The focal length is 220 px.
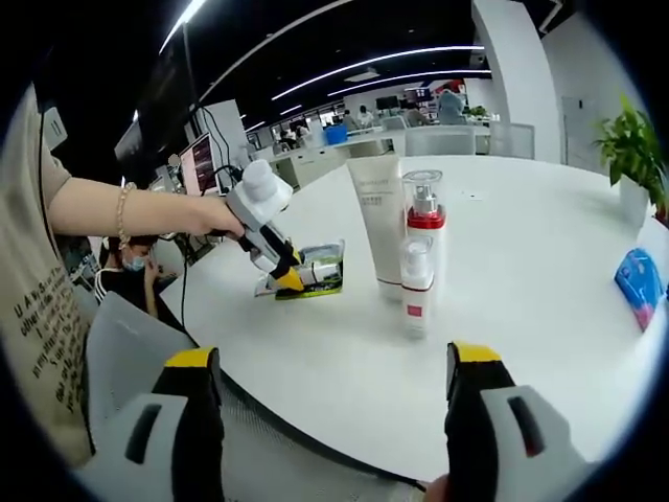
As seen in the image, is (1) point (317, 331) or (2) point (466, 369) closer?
(2) point (466, 369)

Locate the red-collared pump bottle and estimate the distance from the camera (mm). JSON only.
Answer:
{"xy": [424, 214], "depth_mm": 195}

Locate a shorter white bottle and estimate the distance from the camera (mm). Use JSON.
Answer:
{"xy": [416, 284], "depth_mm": 181}

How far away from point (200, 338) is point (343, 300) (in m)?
0.26

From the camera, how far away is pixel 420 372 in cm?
18.8

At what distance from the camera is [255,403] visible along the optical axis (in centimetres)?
20.6

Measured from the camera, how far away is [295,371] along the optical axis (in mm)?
230

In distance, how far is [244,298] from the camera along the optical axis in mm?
382

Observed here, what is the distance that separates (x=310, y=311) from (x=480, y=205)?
1.468ft

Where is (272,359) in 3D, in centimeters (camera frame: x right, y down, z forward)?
(-7.8, 14.1, 25.3)

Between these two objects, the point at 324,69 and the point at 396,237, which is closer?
the point at 396,237

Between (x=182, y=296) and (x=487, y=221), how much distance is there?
717 mm

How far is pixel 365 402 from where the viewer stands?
17.9 cm

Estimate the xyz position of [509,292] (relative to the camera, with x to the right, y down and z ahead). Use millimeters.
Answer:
(240, 57, 224)

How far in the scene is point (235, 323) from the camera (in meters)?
0.33

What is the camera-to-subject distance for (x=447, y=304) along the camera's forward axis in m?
0.25

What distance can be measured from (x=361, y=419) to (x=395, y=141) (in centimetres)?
251.7

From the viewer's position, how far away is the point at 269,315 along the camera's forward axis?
327 millimetres

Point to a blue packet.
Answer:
(639, 279)

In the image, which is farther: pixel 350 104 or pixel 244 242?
pixel 350 104

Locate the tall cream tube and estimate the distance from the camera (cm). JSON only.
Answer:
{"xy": [377, 225], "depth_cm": 23.6}
